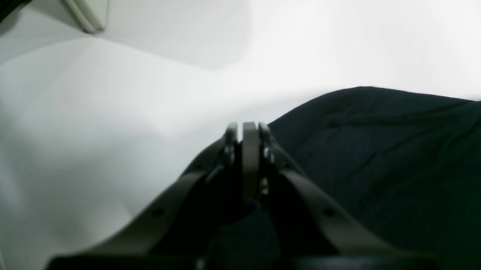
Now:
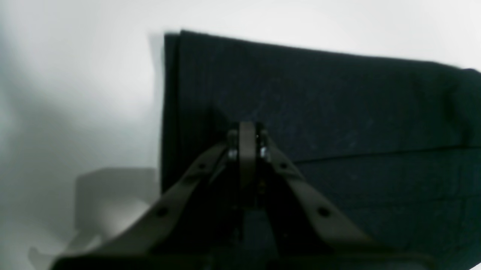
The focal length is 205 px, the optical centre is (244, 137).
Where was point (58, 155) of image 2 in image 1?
[123, 196]
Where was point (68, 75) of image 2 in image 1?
[133, 144]
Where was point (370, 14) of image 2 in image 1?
[320, 86]
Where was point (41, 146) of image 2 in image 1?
[113, 191]
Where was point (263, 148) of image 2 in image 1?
on the gripper
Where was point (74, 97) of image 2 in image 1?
[136, 157]
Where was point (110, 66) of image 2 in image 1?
[158, 137]
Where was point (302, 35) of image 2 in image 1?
[276, 104]
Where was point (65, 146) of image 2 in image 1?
[128, 190]
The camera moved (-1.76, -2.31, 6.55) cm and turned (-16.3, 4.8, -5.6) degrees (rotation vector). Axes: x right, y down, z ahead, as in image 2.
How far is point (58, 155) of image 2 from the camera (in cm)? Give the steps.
In image 1: (123, 196)
Lens distortion: small
Without the rotation = (123, 196) rotated by (16.3, -4.8, 5.6) degrees = (101, 125)
Parallax in x = 101 - 58 = 43 px
Pixels from centre = 101 - 244 = -143 px
Depth = (focal length × move right - pixels from centre × move ahead) / parallax = (205 × (-1.76) - (-143) × 6.55) / 43 = (-360.8 - (-936.65)) / 43 = 575.85 / 43 = 13.4 cm
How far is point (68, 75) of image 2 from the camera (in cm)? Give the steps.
In image 1: (133, 144)
Lens distortion: small
Without the rotation = (133, 144) rotated by (16.3, -4.8, 5.6) degrees = (107, 70)
Parallax in x = 107 - 68 = 39 px
Pixels from centre = 107 - 244 = -137 px
Depth = (focal length × move right - pixels from centre × move ahead) / parallax = (205 × (-1.76) - (-137) × 6.55) / 39 = (-360.8 - (-897.35)) / 39 = 536.55 / 39 = 13.8 cm
